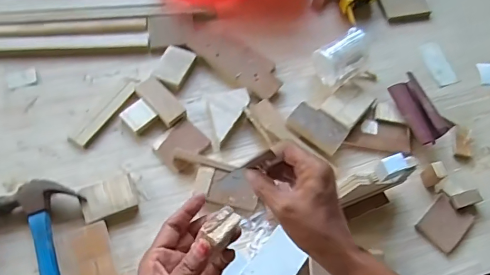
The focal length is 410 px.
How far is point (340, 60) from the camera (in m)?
0.600
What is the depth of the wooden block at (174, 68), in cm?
63.1
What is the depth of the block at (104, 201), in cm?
53.4
